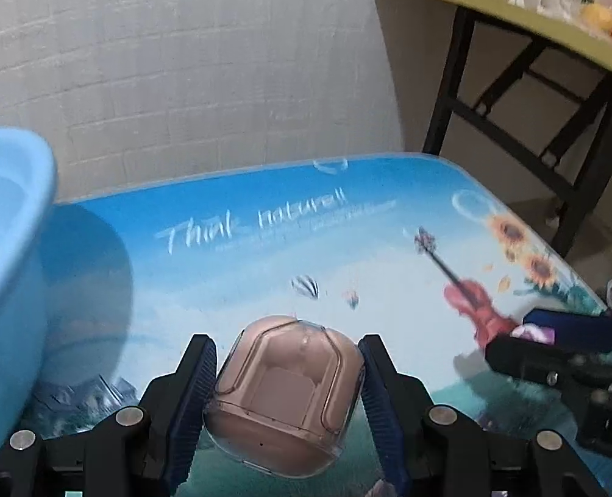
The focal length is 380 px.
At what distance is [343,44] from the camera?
0.680 meters

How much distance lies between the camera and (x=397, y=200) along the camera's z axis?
32.0 cm

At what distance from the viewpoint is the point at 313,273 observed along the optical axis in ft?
0.793

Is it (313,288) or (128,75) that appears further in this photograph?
(128,75)

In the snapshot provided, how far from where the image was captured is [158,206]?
0.923 ft

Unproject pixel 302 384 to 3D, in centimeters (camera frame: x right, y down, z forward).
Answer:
(-0.1, 3.8, 9.9)

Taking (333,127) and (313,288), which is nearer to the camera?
(313,288)

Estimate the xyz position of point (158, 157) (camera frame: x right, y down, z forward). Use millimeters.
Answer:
(-301, -187, 710)

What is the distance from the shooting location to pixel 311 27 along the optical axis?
0.634 meters

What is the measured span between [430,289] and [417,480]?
186 millimetres

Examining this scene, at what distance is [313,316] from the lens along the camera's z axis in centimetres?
21.4

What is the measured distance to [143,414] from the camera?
0.243 feet

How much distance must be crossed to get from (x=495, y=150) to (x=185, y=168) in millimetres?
907

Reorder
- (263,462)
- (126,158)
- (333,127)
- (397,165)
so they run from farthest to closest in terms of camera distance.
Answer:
(333,127) → (126,158) → (397,165) → (263,462)

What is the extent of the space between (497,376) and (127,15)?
0.705 metres

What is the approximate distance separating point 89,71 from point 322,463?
70.6 cm

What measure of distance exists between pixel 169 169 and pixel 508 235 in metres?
0.660

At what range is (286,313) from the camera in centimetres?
21.4

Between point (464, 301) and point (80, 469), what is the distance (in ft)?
0.764

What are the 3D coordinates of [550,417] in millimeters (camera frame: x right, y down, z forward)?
(143, 97, 167)

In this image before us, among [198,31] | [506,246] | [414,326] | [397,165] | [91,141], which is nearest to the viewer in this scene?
[414,326]

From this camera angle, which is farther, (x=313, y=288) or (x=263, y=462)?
(x=313, y=288)

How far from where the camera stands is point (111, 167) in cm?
68.3
